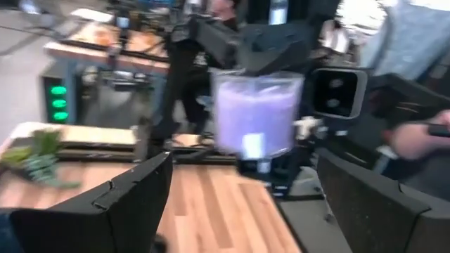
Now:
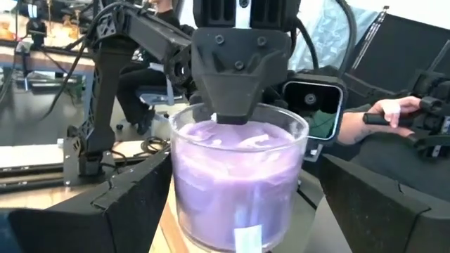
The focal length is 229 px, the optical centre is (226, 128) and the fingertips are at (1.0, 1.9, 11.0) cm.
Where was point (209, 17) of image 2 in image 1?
[255, 18]
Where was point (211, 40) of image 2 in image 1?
[253, 33]
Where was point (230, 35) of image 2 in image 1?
[267, 29]
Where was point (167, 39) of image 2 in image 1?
[226, 41]
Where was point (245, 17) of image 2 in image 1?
[282, 16]
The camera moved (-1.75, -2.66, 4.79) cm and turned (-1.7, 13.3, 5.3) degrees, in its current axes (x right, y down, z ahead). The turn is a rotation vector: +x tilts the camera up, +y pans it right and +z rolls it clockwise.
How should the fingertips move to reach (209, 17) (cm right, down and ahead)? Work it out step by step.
In image 1: (255, 18)
Lens distortion: small, but the point shifts too little to triangulate reliably
Depth ≈ 14.5 cm
Right of the camera = (x − centre x) × depth ÷ focal length = (209 − 226) × 14.5 ÷ 229 = -1.1 cm
Down from the camera = (y − centre y) × depth ÷ focal length = (17 − 128) × 14.5 ÷ 229 = -7.0 cm
Offset = (right, down, depth) − fingertips = (-1.1, -7.0, 14.5) − (1.0, 1.9, 11.0) = (-2.1, -8.9, 3.5) cm
Between the fingers? no
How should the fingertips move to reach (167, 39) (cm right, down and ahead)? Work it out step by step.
In image 1: (226, 41)
Lens distortion: small
With the camera's turn undone = (226, 41) rotated by (1.7, -13.3, -5.3) degrees = (163, 33)
Disparity in y = 33 − 39 = -6 px, too small to triangulate
Depth ≈ 31.1 cm
Right of the camera = (x − centre x) × depth ÷ focal length = (167 − 226) × 31.1 ÷ 229 = -8.0 cm
Down from the camera = (y − centre y) × depth ÷ focal length = (39 − 128) × 31.1 ÷ 229 = -12.1 cm
Offset = (right, down, depth) − fingertips = (-8.0, -12.1, 31.1) − (1.0, 1.9, 11.0) = (-9.0, -14.0, 20.1) cm
Between the fingers? no
